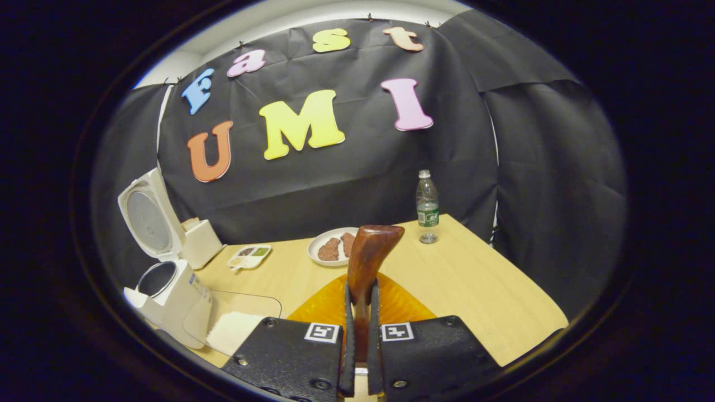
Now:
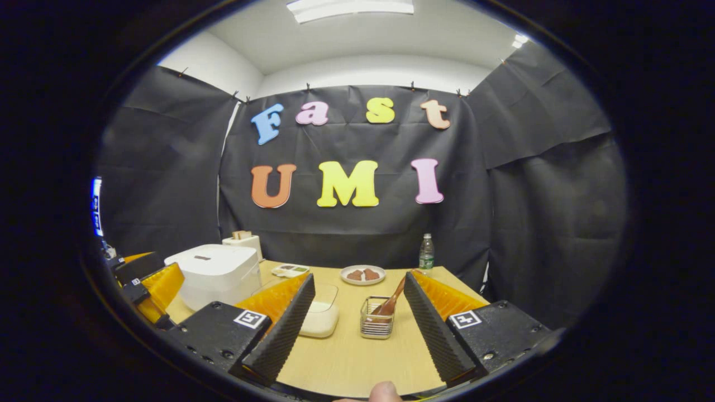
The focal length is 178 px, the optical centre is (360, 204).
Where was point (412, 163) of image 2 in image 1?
[382, 84]
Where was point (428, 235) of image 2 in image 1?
[425, 173]
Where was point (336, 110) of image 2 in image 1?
[275, 52]
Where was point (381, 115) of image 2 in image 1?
[333, 44]
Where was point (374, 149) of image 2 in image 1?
[328, 77]
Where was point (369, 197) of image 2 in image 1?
[331, 133]
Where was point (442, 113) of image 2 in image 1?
[412, 37]
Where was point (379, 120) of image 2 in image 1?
[331, 49]
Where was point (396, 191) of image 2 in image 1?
[366, 119]
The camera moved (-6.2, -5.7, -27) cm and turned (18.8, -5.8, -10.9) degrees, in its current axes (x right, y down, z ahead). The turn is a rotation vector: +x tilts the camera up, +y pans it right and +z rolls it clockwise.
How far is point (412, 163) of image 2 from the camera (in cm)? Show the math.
Match in image 1: (382, 84)
Lens distortion: too large to triangulate
Depth by eye ≈ 101.2 cm
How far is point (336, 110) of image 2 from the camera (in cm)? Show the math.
Match in image 1: (275, 52)
Lens distortion: too large to triangulate
Depth by eye ≈ 109.4 cm
